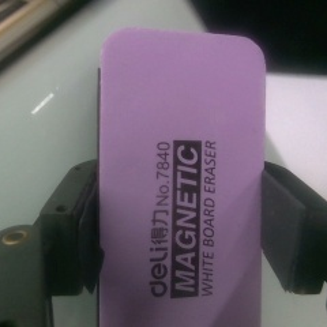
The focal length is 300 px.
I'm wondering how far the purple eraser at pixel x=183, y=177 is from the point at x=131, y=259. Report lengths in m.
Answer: About 0.025 metres.
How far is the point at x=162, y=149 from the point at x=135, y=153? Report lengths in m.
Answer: About 0.007 metres.
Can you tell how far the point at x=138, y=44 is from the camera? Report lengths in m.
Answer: About 0.076 metres.
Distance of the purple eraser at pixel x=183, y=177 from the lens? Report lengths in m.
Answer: About 0.077 metres.
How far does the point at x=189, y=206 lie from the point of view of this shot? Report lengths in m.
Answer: About 0.077 metres.
